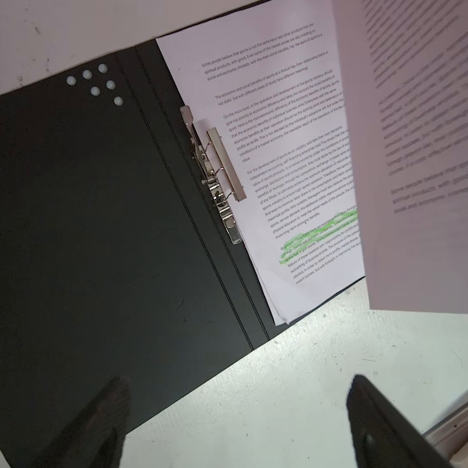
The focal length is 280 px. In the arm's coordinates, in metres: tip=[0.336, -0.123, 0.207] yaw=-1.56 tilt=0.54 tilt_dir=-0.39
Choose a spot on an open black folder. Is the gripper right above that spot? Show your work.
Open black folder: at (25, 228)
Spot straight below the gripper: (185, 297)
Gap right in the picture ≈ -0.139 m
Gap up in the picture ≈ 0.063 m
Picture right, in the arm's axes = (cos(yaw), sin(yaw)) = (cos(-1.56), sin(-1.56)) = (0.011, -1.000)
Picture up, in the arm's axes = (-sin(yaw), cos(yaw)) = (1.000, 0.011)
Move = gap right * picture right + gap up * picture up = -0.139 * (0.011, -1.000) + 0.063 * (1.000, 0.011) = (0.061, 0.140) m
Goal = tip + move = (0.336, -0.123) + (0.061, 0.140) = (0.397, 0.017) m
Length of the move = sqrt(0.061^2 + 0.140^2) = 0.153 m
Lined up (within 0.02 m)? 0.153 >= 0.02, so no
